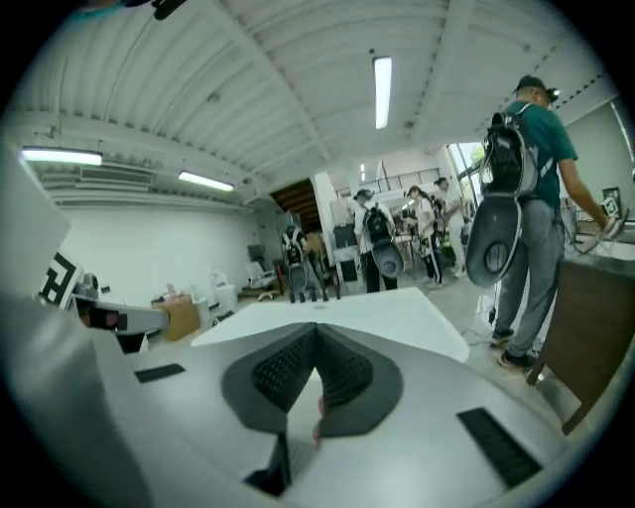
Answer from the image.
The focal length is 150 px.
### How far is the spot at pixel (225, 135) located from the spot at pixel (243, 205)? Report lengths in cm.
260

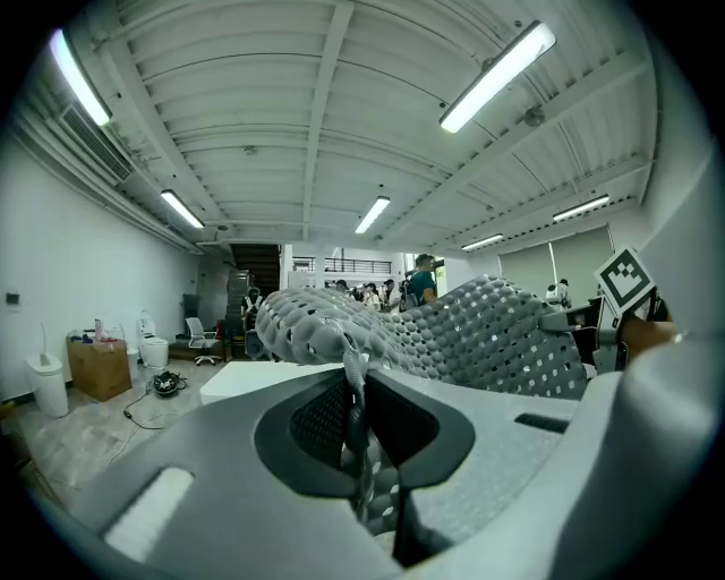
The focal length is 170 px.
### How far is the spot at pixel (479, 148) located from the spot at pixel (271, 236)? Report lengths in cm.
418

